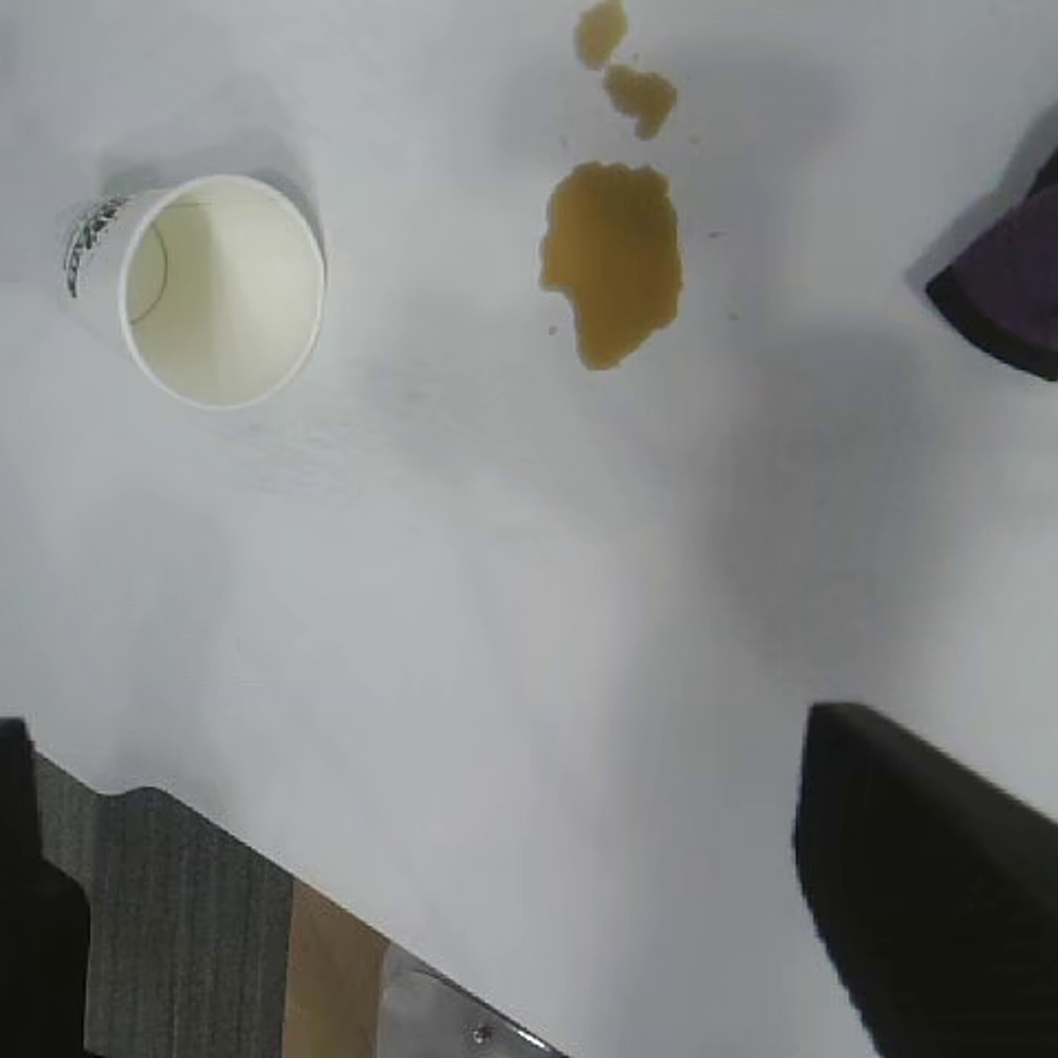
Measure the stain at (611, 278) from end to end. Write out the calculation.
Actual span ≈ 6.2 cm
Edge pixels: (611, 166), (611, 366)
Span in pixels = 366 - 166 = 200 px
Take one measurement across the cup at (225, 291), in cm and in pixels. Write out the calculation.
Actual span ≈ 9.4 cm
Edge pixels: (87, 322), (325, 269)
Span in pixels = sqrt((325 - 87)^2 + (322 - 269)^2) = 244 px
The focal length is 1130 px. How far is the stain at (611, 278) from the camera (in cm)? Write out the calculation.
Distance from the camera = focal length * actual span / span in pixels = 1130 * 6.2 / 200 = 35.0 cm
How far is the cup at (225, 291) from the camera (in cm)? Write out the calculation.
Distance from the camera = focal length * actual span / span in pixels = 1130 * 9.4 / 244 = 43.5 cm
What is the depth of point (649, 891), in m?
0.35
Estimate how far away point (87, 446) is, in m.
0.54
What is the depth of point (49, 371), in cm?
55.8
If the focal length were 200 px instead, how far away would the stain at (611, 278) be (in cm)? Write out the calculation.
Distance from the camera = focal length * actual span / span in pixels = 200 * 6.2 / 200 = 6.2 cm
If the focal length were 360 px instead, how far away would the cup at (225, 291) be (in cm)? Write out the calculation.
Distance from the camera = focal length * actual span / span in pixels = 360 * 9.4 / 244 = 13.9 cm
